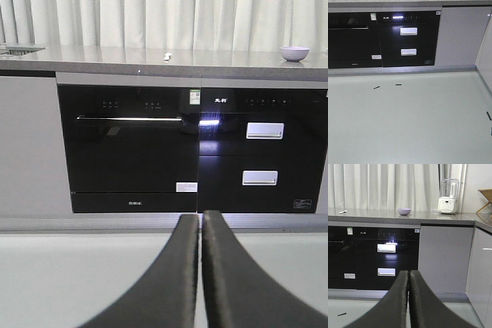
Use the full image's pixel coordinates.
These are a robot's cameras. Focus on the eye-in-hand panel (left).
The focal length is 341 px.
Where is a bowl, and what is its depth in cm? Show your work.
Pixel: (295, 52)
Edges: (281, 54), (308, 54)
Apparent size = 308 - 281 = 27 px
True size ~ 11.5 cm
Distance = focal length * true size / apparent size = 341 * 11.5 / 27 = 145.2 cm
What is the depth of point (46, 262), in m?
1.445
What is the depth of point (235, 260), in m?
0.087
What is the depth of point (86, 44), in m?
1.939
